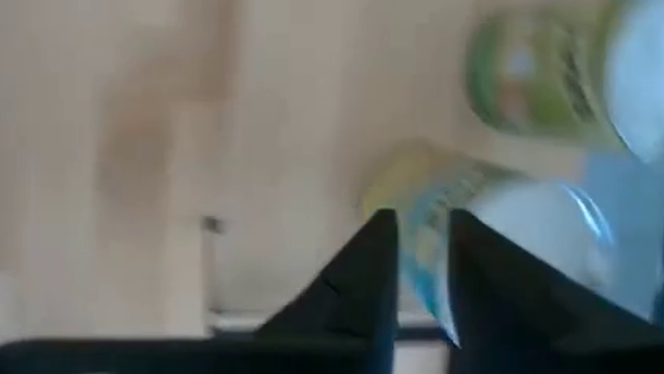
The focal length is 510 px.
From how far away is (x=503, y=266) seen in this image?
3.03 inches

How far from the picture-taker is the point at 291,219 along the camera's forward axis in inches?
9.78

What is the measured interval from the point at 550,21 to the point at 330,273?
17.0 centimetres

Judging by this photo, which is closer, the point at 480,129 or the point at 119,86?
the point at 480,129

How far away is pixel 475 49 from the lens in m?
0.247

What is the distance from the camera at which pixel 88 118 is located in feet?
1.153

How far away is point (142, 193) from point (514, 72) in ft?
0.893

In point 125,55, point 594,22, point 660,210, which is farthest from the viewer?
point 660,210

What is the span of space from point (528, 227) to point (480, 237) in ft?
0.314

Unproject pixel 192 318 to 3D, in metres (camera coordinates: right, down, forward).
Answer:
(-0.106, 0.100, 0.401)

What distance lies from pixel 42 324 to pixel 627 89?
15.43 inches

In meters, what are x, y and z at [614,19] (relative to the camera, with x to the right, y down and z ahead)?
(0.099, -0.058, 0.166)

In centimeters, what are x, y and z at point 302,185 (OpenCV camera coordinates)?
(-1.4, -0.1, 24.6)

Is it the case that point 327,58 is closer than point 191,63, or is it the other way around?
point 327,58

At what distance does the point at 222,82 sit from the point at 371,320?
33.0 centimetres

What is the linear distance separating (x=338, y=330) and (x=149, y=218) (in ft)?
1.126

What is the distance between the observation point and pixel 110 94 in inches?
13.85

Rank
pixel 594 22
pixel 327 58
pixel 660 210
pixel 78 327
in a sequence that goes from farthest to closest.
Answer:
pixel 660 210
pixel 78 327
pixel 327 58
pixel 594 22

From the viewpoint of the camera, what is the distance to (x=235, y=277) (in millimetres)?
247

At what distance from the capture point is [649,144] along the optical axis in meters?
0.173

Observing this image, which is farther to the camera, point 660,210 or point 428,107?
point 660,210

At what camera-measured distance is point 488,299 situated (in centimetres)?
7.4

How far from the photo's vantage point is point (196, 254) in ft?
1.282
